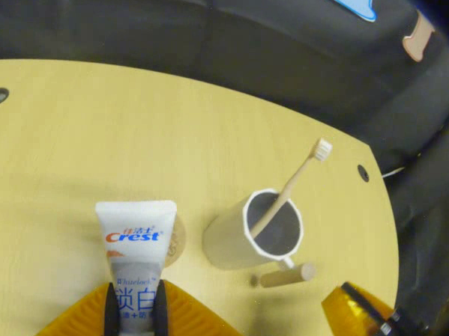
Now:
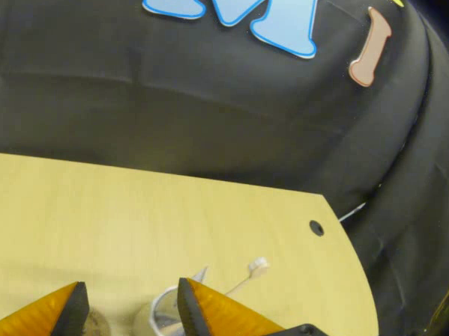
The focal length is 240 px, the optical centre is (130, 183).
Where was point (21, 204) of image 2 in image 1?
[92, 108]
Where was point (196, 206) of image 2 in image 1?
[261, 127]
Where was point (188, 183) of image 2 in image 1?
[254, 107]
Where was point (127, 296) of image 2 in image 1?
[197, 207]
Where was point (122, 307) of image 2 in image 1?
[194, 216]
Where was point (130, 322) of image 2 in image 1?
[201, 232]
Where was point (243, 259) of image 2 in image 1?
[303, 184]
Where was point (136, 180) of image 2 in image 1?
[206, 96]
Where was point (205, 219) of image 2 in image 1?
[270, 141]
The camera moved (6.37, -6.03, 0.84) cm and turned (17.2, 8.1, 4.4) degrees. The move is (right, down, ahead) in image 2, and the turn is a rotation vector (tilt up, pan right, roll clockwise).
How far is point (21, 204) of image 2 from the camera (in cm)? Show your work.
Same point in image 1: (92, 108)
Lens distortion: too large to triangulate
Estimated depth ≈ 38.0 cm
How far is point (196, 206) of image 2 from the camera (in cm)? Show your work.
Same point in image 1: (261, 127)
Lens distortion: too large to triangulate
Estimated depth ≈ 45.9 cm
